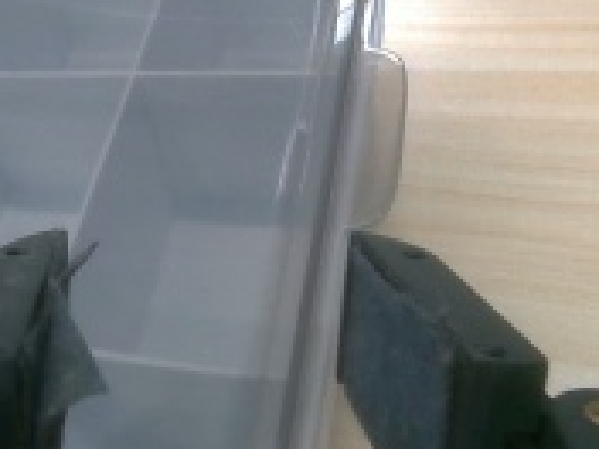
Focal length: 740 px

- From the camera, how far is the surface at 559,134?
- 24.5cm.
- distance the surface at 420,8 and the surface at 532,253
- 10.4cm.
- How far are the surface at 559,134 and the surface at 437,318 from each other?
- 17.7cm.
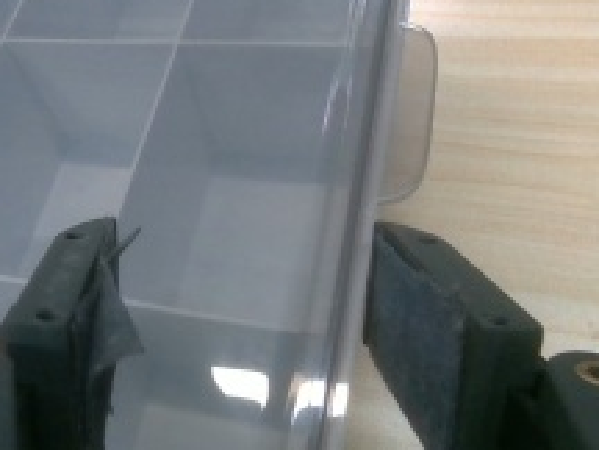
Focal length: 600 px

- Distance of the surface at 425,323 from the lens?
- 8.6cm.
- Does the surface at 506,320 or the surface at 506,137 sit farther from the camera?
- The surface at 506,137.
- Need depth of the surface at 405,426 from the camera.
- 18.0cm.
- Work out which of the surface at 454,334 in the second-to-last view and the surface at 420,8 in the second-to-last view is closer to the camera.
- The surface at 454,334 in the second-to-last view.
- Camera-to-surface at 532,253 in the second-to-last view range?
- 22.3cm.
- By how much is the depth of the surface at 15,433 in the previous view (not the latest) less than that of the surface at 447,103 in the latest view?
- 15.9cm.
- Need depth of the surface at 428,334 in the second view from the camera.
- 8.5cm.
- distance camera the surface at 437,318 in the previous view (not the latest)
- 8.4cm.
